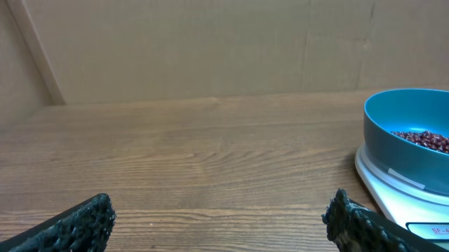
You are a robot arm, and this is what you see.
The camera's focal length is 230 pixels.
<question>Teleop check: in the wrist view, should I jog up or down to line up with the scale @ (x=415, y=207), and how far?</question>
<answer>Down: 118mm</answer>
<question>What forward advance puts the fingertips level with the bowl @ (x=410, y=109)?</question>
<answer>241mm</answer>
<question>Should the hand be moved left or right to match up with the bowl?</question>
<answer>Right</answer>
<question>In the direction the fingers point, how far is the scale ahead of the jaws?</question>
<answer>115mm</answer>
<question>how far sideways is the scale from the tool tip</question>
<answer>Right: 211mm</answer>
